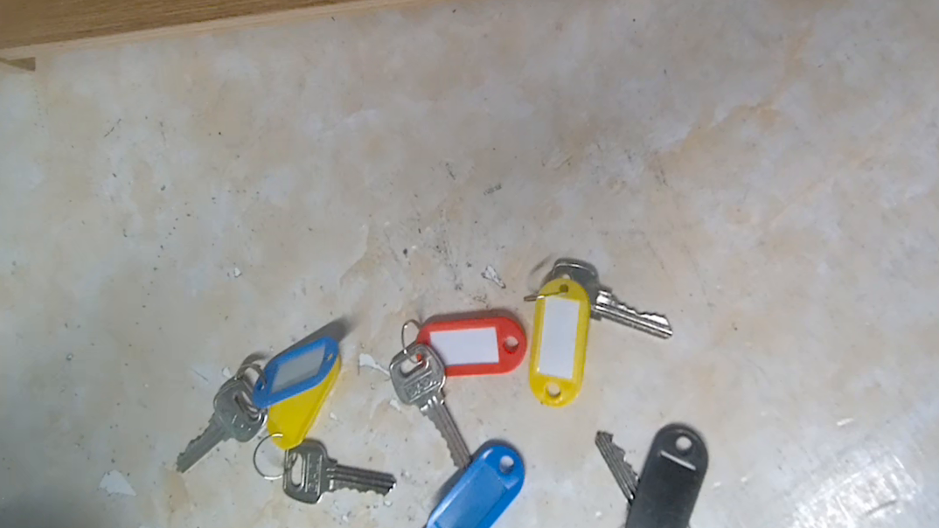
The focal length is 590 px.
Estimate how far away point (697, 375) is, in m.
0.23
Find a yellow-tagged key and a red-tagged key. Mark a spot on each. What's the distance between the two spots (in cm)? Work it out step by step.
Yellow-tagged key: pixel (562, 300), depth ≈ 24.0 cm
Red-tagged key: pixel (476, 339), depth ≈ 24.8 cm
Offset in the image plane ≈ 4.0 cm
Depth offset = 24.8 − 24.0 = 0.8 cm
Straight-line distance = √(offset in the image plane² + depth offset²) = √(4.0² + 0.8²) = 4.1 cm
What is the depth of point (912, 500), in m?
0.22
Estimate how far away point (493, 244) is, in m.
0.25
